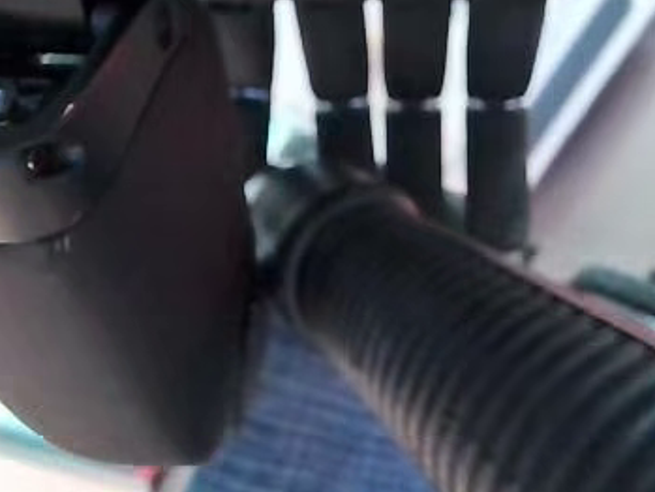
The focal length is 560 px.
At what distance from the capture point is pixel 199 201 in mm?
74

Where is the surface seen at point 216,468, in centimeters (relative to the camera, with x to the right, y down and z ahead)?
(-2.8, 5.7, 15.3)

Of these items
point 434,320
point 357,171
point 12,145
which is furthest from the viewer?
point 357,171

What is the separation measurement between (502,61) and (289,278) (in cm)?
6.6

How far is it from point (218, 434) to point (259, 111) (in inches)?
2.50

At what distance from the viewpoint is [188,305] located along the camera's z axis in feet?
0.264

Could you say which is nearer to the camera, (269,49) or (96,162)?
(96,162)

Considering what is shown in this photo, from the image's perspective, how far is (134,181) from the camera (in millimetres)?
66

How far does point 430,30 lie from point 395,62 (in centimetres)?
1.1

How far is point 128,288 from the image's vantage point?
0.072 meters

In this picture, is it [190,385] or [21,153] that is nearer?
[21,153]

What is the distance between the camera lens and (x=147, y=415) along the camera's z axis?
0.284 ft

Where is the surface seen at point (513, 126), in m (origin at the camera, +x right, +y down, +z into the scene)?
(0.043, -0.028, 0.128)

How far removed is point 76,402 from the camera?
0.270ft

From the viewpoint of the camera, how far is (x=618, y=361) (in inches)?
2.49

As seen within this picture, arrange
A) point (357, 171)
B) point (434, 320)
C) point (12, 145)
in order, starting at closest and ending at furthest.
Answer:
point (12, 145) < point (434, 320) < point (357, 171)

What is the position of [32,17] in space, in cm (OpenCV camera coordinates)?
(-3.0, -2.3, 5.5)

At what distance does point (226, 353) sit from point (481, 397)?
1.63 inches

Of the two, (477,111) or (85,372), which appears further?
(477,111)

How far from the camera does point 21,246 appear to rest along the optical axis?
6.3 centimetres

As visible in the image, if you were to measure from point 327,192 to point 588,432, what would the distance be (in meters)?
0.059

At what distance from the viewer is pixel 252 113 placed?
119mm

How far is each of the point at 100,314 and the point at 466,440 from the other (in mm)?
47
